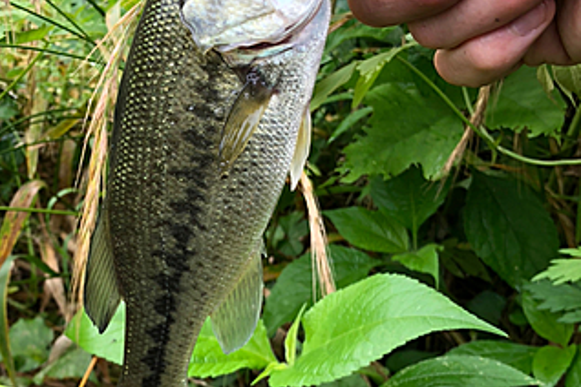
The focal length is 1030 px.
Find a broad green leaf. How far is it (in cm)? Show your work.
Position in the image: (369, 327)
Opposite edges: (271, 376), (446, 298)
Span in the image = √((446 − 271)² + (376 − 298)²) = 192 px
Real span ≈ 8.0 cm
Depth = focal length × real span ÷ span in the image = 1030 × 8.0 ÷ 192 = 42.9 cm
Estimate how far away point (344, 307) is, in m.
0.445
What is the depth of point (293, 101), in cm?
38.7
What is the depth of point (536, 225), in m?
0.548
